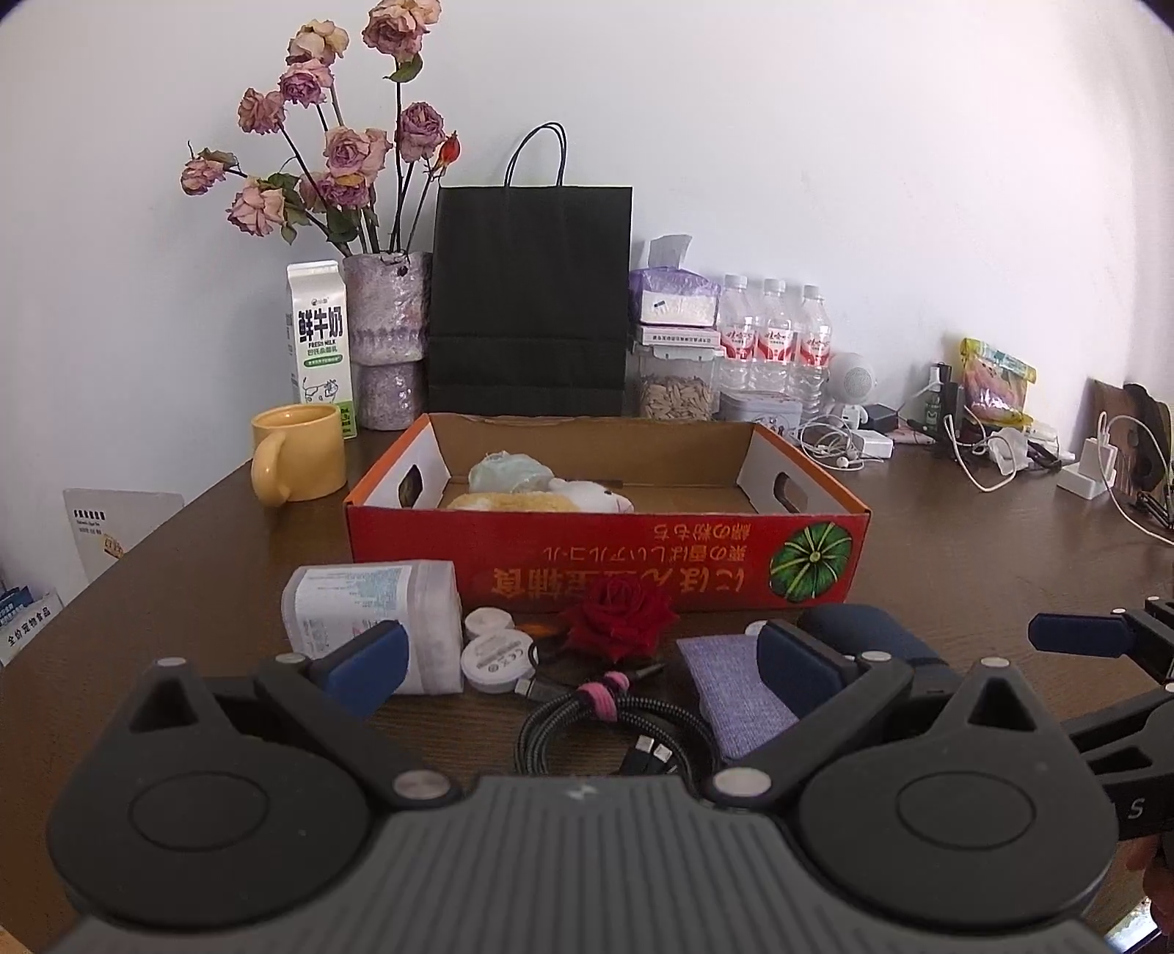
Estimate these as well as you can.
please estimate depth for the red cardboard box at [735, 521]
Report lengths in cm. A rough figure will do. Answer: Approx. 31 cm.
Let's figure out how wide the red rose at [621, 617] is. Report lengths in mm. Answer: Approx. 44 mm.
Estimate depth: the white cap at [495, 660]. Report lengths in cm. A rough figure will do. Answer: Approx. 27 cm.
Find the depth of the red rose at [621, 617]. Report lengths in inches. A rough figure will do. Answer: Approx. 11 in.
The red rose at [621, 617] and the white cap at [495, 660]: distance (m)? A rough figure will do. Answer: Approx. 0.07 m.
